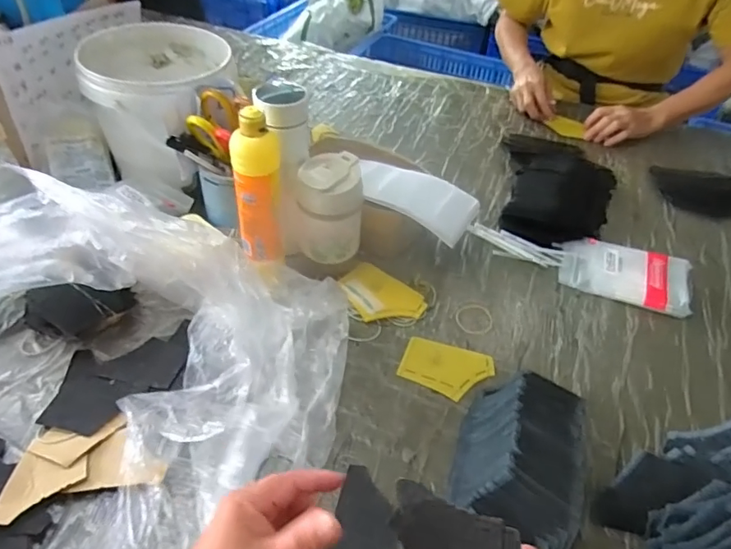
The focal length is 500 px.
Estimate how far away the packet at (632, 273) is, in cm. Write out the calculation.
Edges: (562, 258), (690, 290)
Physical span ≈ 18.9 cm
Span in the image = √((690 - 562)² + (290 - 258)²) = 132 px
Distance = focal length · physical span / span in the image = 500 · 18.9 / 132 = 71.6 cm
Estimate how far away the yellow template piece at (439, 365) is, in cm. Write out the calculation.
Edges: (405, 349), (494, 374)
Physical span ≈ 11.0 cm
Span in the image = √((494 - 405)² + (374 - 349)²) = 92 px
Distance = focal length · physical span / span in the image = 500 · 11.0 / 92 = 59.8 cm
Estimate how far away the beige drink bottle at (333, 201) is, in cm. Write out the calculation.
Edges: (328, 153), (332, 264)
Physical span ≈ 14.5 cm
Span in the image = √((332 - 328)² + (264 - 153)²) = 111 px
Distance = focal length · physical span / span in the image = 500 · 14.5 / 111 = 65.3 cm
